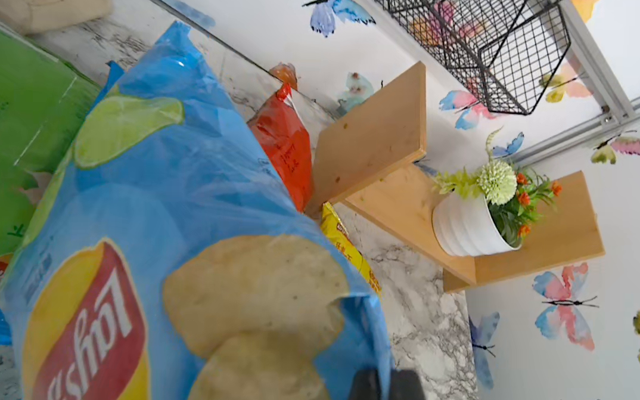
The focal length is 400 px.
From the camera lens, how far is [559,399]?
697mm

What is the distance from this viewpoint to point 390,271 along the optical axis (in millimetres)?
692

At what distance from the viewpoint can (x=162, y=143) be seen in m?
0.16

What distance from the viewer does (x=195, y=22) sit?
1.962 feet

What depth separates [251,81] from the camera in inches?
24.20

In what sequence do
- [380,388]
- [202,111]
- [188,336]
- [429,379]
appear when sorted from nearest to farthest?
1. [380,388]
2. [188,336]
3. [202,111]
4. [429,379]

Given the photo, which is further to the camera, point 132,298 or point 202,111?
point 202,111

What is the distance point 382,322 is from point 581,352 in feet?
2.56

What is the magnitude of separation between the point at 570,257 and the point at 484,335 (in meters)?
0.30

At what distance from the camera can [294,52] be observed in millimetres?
636

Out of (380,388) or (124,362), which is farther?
(124,362)

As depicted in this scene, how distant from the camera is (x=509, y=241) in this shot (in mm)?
623

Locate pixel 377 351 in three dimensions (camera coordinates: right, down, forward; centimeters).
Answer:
(1.4, 3.2, 9.5)

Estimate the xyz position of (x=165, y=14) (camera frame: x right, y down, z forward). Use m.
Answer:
(-0.200, -0.231, 0.548)

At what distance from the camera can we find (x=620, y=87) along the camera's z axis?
2.128 ft

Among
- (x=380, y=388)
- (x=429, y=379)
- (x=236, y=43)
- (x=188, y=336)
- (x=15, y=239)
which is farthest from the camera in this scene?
(x=429, y=379)

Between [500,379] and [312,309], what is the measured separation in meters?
0.84

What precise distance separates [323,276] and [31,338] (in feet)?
0.41

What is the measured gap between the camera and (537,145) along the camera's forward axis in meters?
0.83

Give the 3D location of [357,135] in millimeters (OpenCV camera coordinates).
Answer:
(58, -89, 579)

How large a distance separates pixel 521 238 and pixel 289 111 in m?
0.43

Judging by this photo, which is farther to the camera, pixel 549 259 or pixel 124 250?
pixel 549 259

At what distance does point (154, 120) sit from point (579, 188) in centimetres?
70.6
